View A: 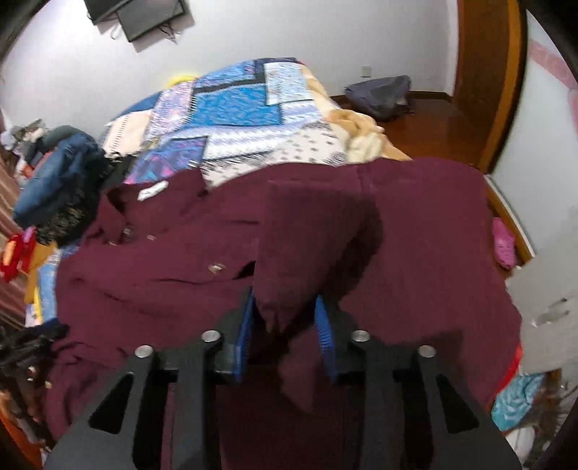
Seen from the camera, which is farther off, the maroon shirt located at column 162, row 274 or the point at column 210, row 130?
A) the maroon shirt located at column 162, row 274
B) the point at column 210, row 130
B
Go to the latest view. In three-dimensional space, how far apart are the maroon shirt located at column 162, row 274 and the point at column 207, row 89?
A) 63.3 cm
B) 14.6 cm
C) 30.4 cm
A
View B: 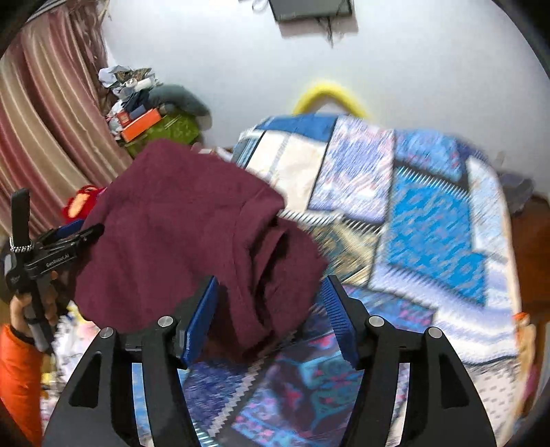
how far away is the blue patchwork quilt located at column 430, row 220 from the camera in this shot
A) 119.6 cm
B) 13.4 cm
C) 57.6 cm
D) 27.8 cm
D
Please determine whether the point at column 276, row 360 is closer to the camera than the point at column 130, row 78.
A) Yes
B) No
A
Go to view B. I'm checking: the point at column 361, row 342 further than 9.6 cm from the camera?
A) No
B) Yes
A
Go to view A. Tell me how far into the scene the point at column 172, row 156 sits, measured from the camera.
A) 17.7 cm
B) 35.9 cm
B
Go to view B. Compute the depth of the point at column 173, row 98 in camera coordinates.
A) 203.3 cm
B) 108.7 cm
B
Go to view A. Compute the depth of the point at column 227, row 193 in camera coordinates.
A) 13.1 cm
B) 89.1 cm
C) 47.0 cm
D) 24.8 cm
D
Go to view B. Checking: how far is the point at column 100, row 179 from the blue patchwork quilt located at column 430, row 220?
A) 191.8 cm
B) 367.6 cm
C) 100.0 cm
A
